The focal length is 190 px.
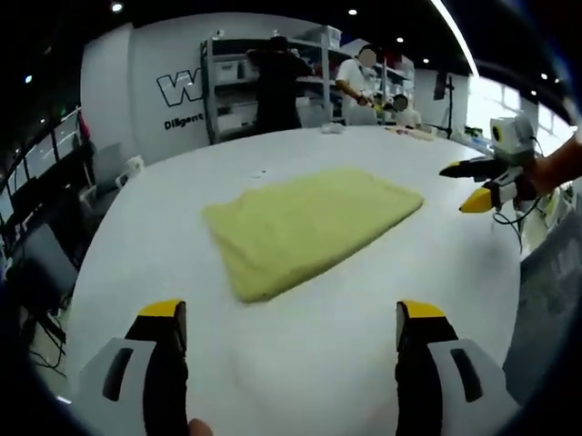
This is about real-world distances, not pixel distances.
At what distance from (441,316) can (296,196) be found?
29.9cm

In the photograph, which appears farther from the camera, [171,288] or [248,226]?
[248,226]

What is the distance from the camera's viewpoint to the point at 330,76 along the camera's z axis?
7.192 feet

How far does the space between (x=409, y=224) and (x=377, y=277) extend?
0.129 metres

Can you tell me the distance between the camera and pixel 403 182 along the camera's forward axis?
410mm

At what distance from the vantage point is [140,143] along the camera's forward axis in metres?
1.684

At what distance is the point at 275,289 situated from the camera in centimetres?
18.3

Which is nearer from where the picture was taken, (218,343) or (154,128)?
(218,343)

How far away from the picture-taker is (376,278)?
19.1cm

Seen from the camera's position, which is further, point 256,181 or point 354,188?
point 256,181

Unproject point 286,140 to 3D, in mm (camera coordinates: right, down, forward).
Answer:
(-35, -350, 829)

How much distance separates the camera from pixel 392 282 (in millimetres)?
183

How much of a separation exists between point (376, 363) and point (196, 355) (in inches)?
6.07

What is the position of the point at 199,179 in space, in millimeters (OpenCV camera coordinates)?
(-258, -103, 472)

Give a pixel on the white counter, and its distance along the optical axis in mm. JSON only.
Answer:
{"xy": [364, 345], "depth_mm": 130}

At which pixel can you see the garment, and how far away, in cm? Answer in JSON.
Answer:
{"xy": [305, 222], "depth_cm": 27.7}

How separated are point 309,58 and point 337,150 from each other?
288.7 cm

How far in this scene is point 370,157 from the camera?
0.573 meters

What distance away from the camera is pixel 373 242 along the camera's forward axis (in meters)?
0.240
